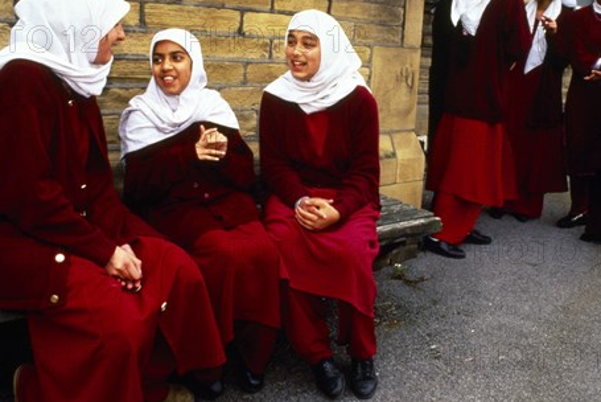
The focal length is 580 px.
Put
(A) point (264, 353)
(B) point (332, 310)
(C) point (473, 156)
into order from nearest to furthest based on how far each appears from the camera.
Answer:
(A) point (264, 353) → (B) point (332, 310) → (C) point (473, 156)

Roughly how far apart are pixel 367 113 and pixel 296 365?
4.02 feet

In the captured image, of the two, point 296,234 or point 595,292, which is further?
point 595,292

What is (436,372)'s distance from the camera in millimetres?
2644

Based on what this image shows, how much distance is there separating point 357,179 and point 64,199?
1.33 m

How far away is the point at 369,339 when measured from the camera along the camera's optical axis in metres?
2.48

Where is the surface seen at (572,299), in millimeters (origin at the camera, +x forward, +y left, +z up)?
(3417, -1603, -579)

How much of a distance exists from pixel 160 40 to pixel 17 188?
1026 millimetres

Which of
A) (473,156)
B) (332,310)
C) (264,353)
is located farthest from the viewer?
(473,156)

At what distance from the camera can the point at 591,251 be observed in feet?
13.8

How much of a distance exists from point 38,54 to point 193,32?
1160mm

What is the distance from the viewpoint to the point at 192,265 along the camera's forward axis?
220 centimetres

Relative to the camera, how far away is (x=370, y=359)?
8.25 ft

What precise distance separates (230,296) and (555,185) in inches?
133

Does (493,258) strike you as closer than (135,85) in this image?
No

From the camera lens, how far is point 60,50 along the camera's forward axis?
2.01 metres

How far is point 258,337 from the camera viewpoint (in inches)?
96.4

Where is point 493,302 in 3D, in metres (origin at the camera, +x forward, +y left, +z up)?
(3.36, -1.11, -0.58)

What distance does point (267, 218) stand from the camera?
2694 mm

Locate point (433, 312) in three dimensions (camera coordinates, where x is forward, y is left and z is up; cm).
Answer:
(321, -73, -61)

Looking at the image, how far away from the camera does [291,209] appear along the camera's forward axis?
2708 mm

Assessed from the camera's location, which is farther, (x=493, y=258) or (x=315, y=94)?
(x=493, y=258)

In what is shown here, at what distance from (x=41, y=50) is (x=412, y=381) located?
6.48 ft
